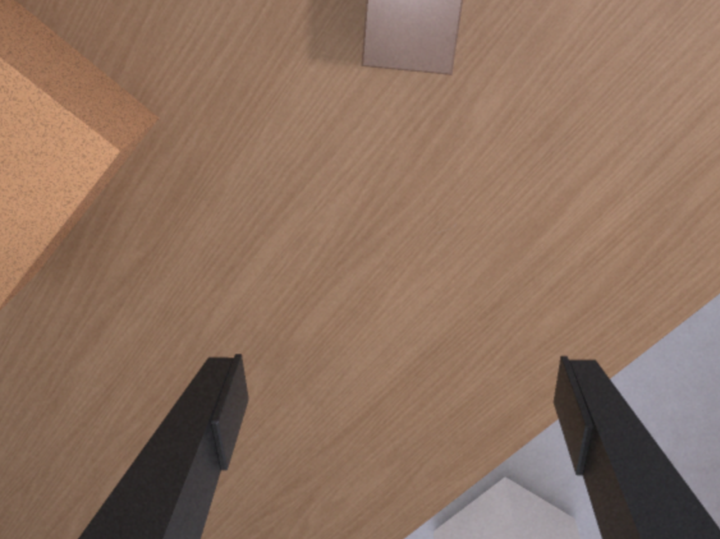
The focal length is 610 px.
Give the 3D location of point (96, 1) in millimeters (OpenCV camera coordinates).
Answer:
(-143, -145, 330)

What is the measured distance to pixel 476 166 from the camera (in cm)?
36.3

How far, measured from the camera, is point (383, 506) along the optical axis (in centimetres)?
52.8

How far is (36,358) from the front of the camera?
0.468m

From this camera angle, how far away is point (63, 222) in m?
0.338

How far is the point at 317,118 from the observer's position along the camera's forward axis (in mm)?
355

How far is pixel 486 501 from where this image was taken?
5.752ft

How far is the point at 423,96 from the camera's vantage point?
343 mm

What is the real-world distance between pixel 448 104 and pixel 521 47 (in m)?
0.049

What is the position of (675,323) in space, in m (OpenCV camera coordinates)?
(0.213, 0.036, 0.411)

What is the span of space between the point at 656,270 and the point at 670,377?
1301 millimetres

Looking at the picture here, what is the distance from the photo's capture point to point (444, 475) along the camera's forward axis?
503 millimetres

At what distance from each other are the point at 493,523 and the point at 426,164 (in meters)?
1.548
